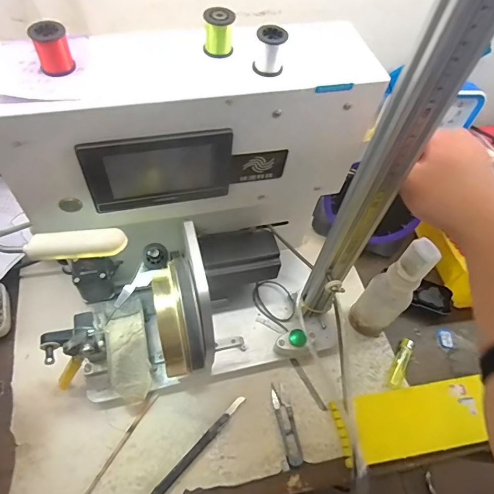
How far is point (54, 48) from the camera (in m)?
0.293
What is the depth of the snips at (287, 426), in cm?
50.4
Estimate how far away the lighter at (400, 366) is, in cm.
55.8
